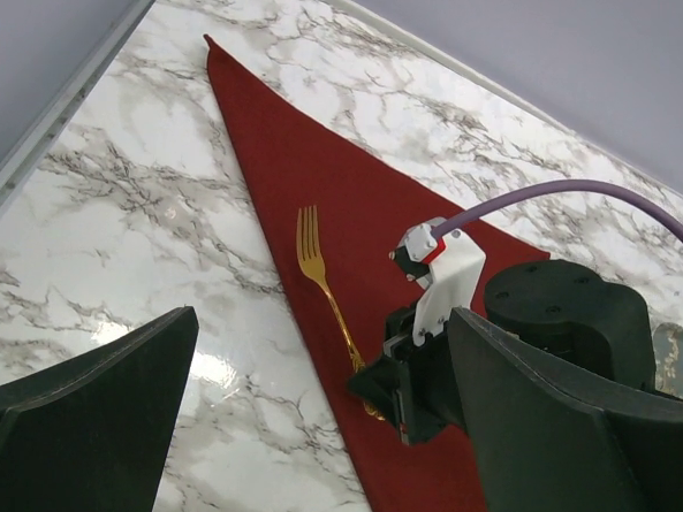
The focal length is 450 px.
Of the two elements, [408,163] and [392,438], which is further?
[408,163]

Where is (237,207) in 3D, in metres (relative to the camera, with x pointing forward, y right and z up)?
(0.459, -0.105, 0.049)

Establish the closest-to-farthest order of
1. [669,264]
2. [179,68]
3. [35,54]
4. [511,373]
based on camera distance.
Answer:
[511,373], [35,54], [179,68], [669,264]

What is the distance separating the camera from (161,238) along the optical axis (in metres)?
0.423

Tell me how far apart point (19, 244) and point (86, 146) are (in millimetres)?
111

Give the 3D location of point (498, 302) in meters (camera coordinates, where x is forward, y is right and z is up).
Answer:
(0.227, 0.079, -0.023)

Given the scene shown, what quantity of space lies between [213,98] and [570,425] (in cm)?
49.7

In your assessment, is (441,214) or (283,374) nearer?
(283,374)

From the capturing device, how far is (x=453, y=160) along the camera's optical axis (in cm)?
57.9

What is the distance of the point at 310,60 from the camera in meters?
0.556

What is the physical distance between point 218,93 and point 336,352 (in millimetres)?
305

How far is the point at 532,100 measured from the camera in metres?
0.671

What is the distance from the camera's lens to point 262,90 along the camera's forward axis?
1.682 ft

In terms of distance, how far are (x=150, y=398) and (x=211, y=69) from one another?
1.526ft

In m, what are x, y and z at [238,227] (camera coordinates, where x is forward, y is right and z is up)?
(0.452, -0.103, 0.029)

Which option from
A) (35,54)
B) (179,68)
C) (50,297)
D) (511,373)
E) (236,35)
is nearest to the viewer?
(511,373)

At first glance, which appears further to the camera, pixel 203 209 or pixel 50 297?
pixel 203 209

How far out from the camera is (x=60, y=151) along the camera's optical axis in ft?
1.372

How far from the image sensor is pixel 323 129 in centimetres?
52.4

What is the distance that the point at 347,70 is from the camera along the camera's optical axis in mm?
570

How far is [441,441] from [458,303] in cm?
21.0

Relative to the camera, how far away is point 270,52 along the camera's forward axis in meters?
0.539

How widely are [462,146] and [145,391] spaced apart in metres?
0.555
